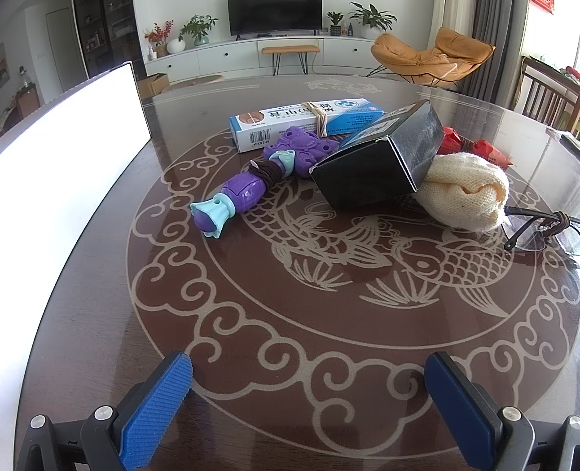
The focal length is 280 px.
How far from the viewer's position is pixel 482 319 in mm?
109

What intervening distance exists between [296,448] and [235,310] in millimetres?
67

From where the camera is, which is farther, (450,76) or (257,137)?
(450,76)

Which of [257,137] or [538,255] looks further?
[257,137]

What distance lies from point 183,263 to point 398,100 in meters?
0.357

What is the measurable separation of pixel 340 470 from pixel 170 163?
0.818 ft

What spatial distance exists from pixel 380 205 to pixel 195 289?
120mm

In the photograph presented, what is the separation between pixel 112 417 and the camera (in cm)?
5.7

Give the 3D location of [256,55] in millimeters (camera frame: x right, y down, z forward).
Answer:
(-324, -1647, 2118)

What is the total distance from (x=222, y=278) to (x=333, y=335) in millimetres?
62

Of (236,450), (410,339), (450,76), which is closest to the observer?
(236,450)

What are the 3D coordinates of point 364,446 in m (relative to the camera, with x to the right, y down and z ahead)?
(0.027, 0.077, 0.078)

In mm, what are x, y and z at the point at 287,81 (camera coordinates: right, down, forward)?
(-7, -253, 402)

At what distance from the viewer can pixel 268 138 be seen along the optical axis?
0.221m

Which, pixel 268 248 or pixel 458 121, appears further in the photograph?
pixel 458 121

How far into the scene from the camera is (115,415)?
0.058 metres

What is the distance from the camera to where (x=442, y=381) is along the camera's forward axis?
79 mm

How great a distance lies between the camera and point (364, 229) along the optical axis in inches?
6.08

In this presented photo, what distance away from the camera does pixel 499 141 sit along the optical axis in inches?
10.71

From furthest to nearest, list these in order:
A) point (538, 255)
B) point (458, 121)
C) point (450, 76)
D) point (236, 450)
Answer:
point (450, 76) → point (458, 121) → point (538, 255) → point (236, 450)

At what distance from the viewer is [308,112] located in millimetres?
230

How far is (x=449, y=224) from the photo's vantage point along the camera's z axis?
5.57 inches

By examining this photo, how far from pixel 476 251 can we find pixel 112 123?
0.301m
